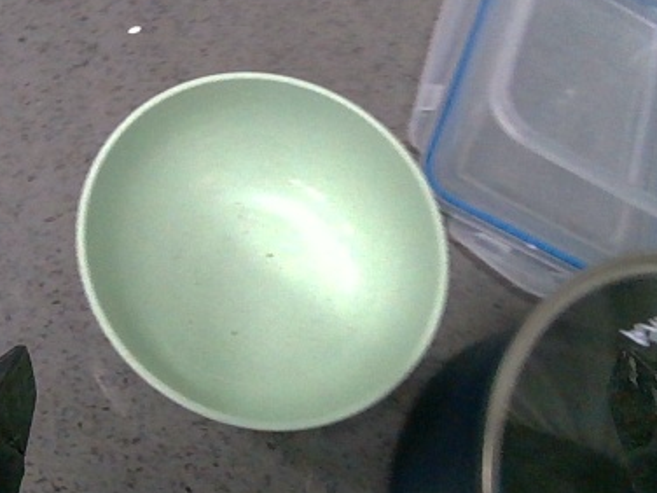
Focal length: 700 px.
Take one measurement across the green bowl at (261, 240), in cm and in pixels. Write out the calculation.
True size ≈ 13.6 cm
Edge pixels: (77, 251), (446, 251)
Size in the image = 446 - 77 = 369 px
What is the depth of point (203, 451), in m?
0.272
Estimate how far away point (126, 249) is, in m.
0.272
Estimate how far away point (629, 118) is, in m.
0.405
